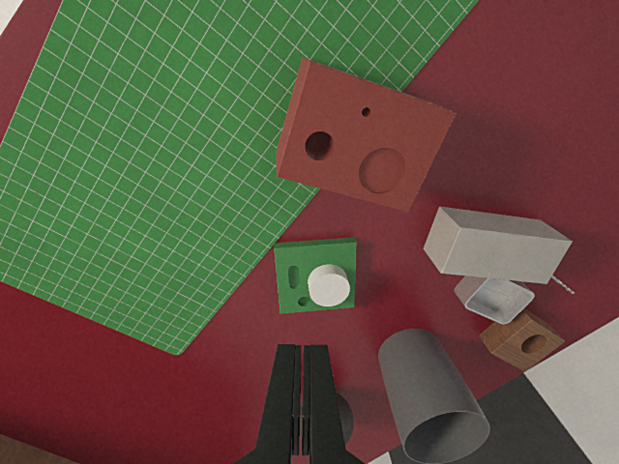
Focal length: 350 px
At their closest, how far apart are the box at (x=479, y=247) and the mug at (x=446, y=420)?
roughly 10.2 centimeters
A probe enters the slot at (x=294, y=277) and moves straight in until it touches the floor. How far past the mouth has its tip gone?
roughly 0.4 centimeters
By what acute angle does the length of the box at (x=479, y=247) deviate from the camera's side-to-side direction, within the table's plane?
roughly 10 deg
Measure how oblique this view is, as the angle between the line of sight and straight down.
roughly 29 deg
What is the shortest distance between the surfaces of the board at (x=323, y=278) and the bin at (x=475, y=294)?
roughly 11.2 centimeters
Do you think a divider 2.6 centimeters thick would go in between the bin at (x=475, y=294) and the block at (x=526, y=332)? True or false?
false
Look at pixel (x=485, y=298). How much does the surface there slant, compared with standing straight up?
roughly 90 deg
